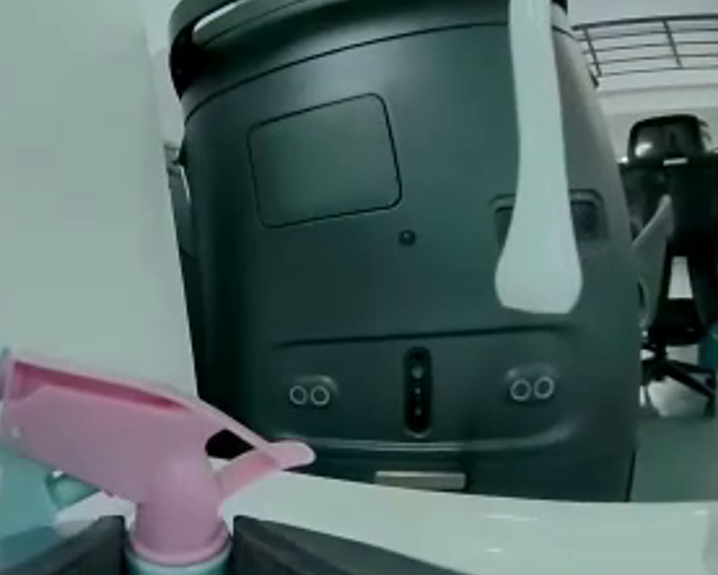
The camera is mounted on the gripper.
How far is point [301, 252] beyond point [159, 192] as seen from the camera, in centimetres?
Around 6.9 cm.

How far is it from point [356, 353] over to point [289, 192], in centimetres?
Around 18.8 cm.

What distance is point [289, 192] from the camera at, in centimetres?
Around 42.8 cm.

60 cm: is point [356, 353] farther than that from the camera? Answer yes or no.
No.

